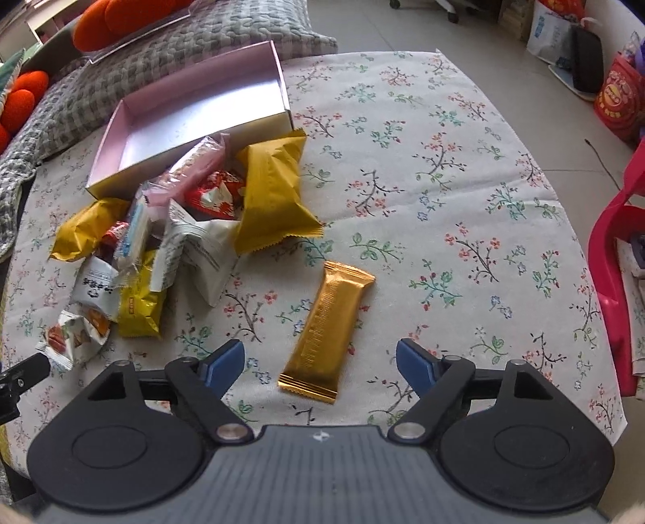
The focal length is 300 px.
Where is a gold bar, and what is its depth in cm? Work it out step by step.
Location: (327, 333)
Opposite edges: (304, 396), (347, 264)
Size in the image = sqrt((347 - 304)^2 + (396 - 264)^2) = 139 px
Actual size: about 10.6 cm
Depth = focal length * actual size / size in the image = 300 * 10.6 / 139 = 22.9 cm
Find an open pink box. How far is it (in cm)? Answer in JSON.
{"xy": [194, 117], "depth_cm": 33.5}
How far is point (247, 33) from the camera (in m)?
0.332
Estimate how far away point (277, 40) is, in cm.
34.3
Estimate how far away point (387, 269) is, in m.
0.235
